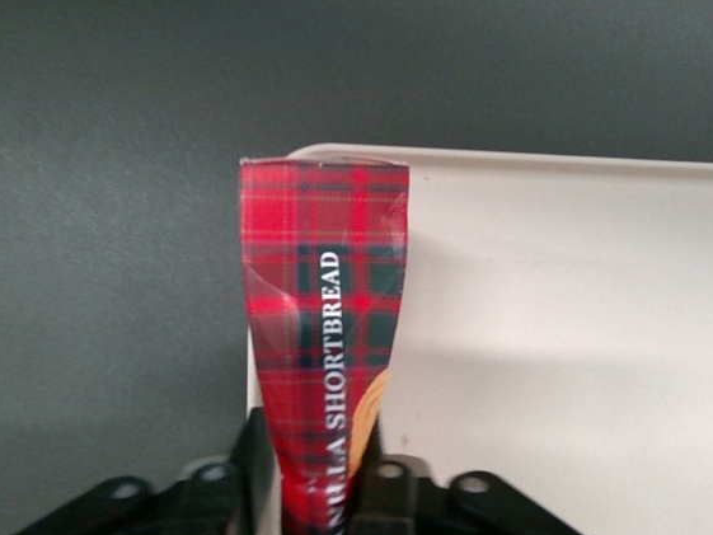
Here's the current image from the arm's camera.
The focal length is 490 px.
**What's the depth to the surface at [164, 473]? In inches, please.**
8.1 in.

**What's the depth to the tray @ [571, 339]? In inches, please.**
8.8 in.

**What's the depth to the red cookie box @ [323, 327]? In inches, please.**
4.3 in.

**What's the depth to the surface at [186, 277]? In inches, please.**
8.2 in.

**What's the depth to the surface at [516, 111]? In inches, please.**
9.1 in.

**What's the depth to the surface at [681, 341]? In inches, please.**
9.0 in.

